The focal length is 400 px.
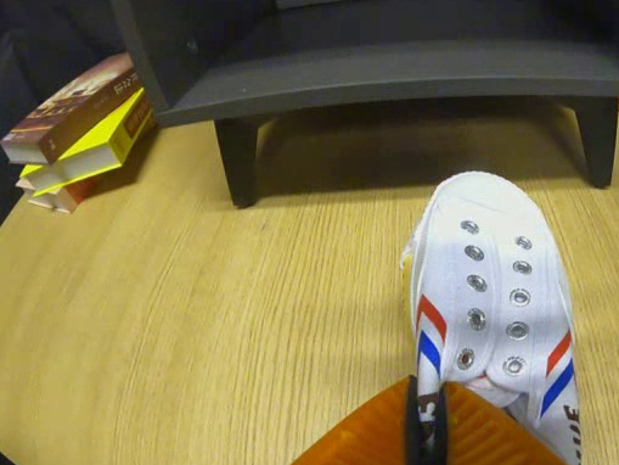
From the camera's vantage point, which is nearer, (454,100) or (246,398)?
(246,398)

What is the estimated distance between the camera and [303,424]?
0.685 ft

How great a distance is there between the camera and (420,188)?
31.3cm

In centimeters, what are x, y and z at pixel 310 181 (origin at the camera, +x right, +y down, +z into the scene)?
(0.0, -5.1, 35.2)

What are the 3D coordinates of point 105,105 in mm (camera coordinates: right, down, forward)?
(-261, -165, 417)

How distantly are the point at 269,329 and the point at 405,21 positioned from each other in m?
0.309

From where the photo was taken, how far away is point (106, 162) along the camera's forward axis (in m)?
0.391

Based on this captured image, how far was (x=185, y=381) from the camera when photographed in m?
0.249

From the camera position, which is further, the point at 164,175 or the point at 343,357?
the point at 164,175

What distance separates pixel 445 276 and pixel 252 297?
6.63 inches

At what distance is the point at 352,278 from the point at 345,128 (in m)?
0.205

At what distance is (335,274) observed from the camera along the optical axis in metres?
0.276

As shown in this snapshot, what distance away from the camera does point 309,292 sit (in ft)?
0.890

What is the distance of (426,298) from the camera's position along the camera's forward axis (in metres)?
0.144

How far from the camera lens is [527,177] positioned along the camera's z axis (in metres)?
0.291

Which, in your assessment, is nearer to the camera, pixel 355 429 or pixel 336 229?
pixel 355 429

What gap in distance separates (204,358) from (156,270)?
10.9cm

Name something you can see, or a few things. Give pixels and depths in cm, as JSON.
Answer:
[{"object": "white shoe", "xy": [494, 303], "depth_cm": 13.9}, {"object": "wooden tabletop", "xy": [187, 340], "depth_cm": 27.1}, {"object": "dark grey shoe cabinet", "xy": [394, 66], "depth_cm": 23.4}]
